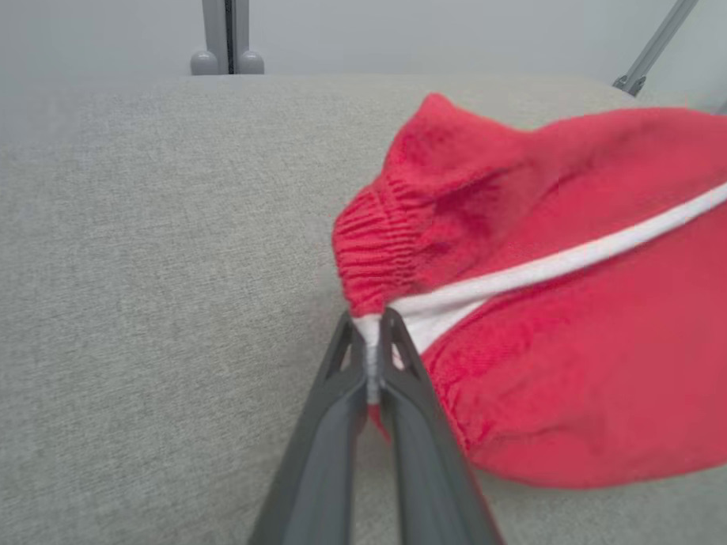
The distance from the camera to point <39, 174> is 21.5 centimetres.
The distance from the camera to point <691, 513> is 16.8 centimetres.
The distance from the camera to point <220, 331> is 17.3 centimetres.
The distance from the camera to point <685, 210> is 16.0 centimetres.
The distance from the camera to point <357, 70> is 72.5 centimetres.
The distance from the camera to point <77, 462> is 13.4 centimetres.
